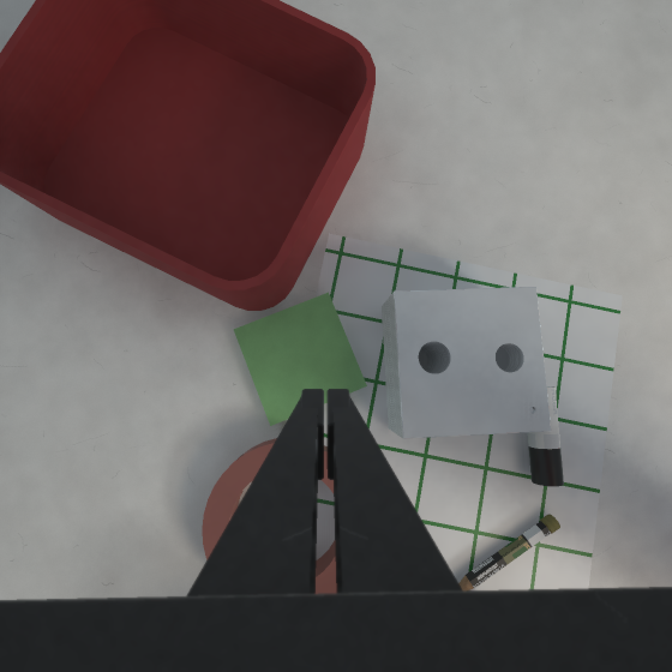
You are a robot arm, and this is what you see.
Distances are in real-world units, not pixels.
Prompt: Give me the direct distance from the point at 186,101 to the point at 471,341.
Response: 11.5 in.

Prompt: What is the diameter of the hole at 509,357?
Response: 0.7 in.

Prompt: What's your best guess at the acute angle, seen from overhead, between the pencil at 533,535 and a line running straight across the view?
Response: 32°.

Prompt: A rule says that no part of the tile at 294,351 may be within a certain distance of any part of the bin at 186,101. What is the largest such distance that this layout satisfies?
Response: 0.3 in.

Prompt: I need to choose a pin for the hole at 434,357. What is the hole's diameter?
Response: 0.8 in.

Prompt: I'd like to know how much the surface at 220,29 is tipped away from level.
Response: 90°.

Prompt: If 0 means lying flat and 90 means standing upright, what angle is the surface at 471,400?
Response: 0°.

